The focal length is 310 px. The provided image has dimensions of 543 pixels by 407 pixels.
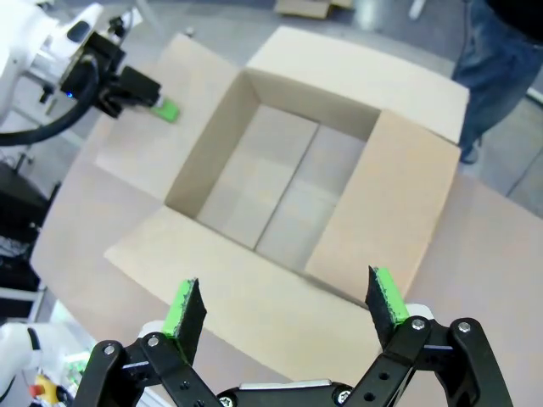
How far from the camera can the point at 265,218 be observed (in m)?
0.51

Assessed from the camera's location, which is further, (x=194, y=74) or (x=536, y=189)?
(x=536, y=189)

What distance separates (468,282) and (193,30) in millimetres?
2186

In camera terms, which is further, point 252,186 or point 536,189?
point 536,189

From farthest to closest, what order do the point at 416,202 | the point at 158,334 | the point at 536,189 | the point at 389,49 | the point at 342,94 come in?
1. the point at 389,49
2. the point at 536,189
3. the point at 342,94
4. the point at 416,202
5. the point at 158,334

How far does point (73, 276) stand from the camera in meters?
0.56

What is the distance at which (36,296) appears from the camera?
165.4cm

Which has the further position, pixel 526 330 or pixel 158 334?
pixel 526 330

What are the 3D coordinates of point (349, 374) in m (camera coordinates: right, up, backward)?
(0.079, -0.165, -0.276)

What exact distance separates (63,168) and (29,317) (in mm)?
1115

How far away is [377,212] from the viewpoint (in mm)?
357

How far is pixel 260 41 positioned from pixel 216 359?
1810 mm

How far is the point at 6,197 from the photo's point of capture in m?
1.20

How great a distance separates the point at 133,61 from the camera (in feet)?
6.27

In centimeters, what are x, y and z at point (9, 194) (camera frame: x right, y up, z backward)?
(-138.6, 8.3, -122.0)

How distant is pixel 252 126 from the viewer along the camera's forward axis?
55.6 centimetres

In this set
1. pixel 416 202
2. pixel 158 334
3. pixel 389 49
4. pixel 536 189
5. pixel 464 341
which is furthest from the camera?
pixel 389 49

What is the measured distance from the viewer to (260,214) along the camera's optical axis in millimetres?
509

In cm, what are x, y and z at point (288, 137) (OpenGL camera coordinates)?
(3.0, 12.7, -53.3)

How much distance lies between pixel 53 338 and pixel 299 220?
62.6 centimetres

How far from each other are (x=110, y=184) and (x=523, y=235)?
0.80 meters

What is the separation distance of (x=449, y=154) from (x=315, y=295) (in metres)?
0.25

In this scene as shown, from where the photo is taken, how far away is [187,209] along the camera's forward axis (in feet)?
1.66
